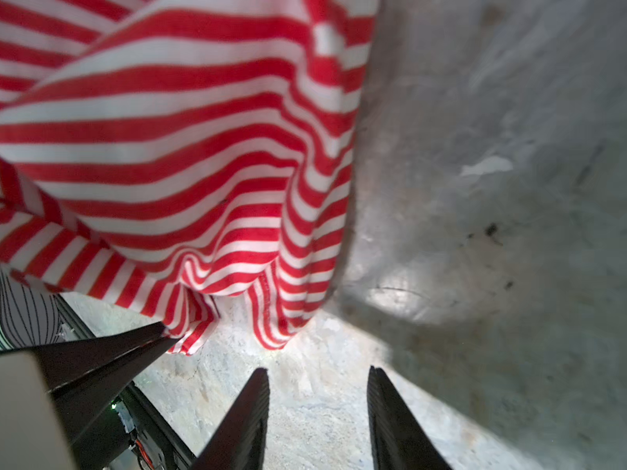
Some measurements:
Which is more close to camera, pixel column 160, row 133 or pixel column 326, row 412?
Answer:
Pixel column 160, row 133
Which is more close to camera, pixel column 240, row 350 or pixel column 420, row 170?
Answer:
Pixel column 420, row 170
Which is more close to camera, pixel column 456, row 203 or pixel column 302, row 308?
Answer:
Pixel column 456, row 203
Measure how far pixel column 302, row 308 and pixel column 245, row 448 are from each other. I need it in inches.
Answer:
Around 1.8 inches
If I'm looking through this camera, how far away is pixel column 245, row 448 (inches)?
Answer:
Around 2.8 inches
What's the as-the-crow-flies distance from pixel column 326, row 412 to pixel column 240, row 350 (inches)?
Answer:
Around 2.3 inches
